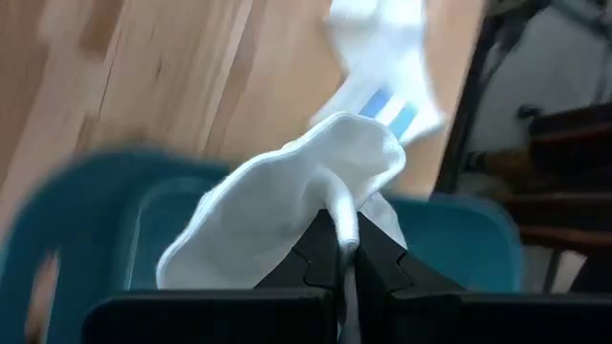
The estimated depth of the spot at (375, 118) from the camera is 30.3 centimeters.
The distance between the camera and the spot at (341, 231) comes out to 8.6 centimeters.
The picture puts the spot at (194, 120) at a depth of 26.2 centimeters.
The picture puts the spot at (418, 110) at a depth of 31.8 centimeters.
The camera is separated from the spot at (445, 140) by 34.9 centimeters.
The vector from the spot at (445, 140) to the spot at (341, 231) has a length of 30.6 centimeters.
